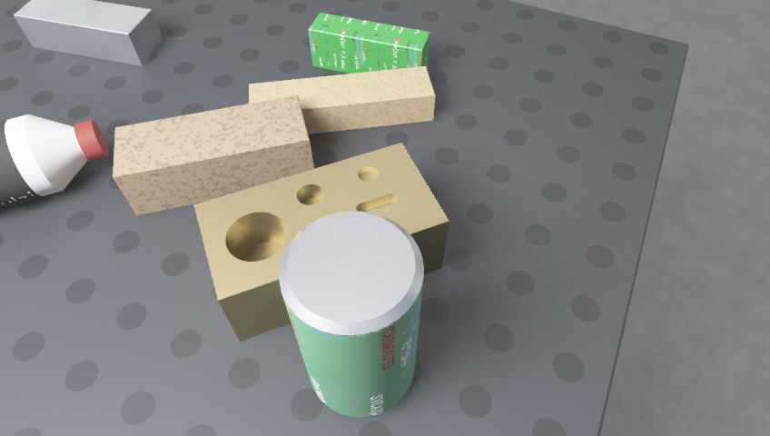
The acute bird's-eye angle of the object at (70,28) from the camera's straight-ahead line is 75°.
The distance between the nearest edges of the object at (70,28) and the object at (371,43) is 6 inches.
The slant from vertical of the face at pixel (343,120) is 0°.
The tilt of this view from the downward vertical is 37°.
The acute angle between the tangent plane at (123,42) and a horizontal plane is 90°.
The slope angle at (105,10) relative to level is 0°.
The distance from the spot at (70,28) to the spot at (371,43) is 11 inches.
